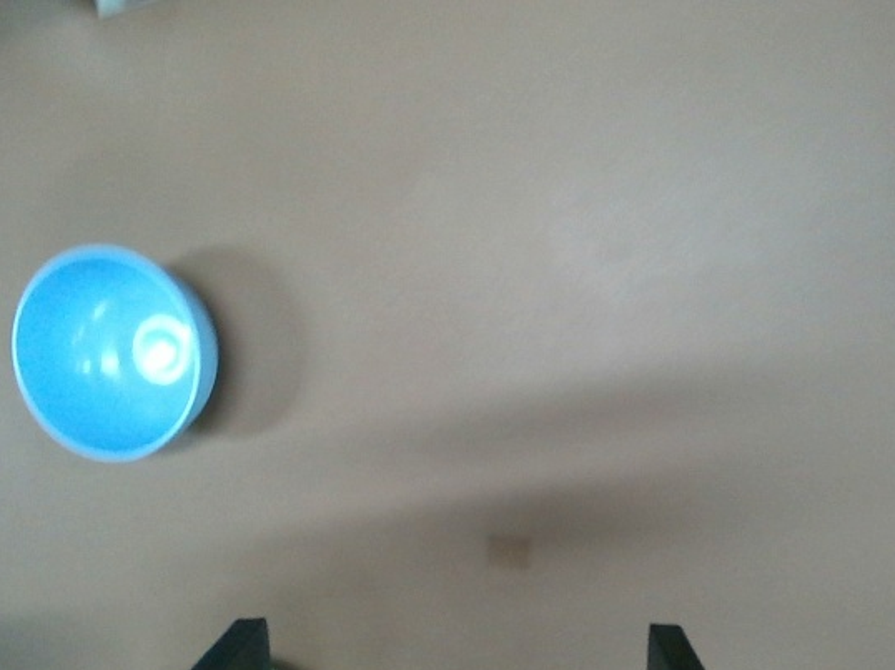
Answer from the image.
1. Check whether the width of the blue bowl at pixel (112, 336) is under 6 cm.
no
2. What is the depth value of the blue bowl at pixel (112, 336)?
438 mm
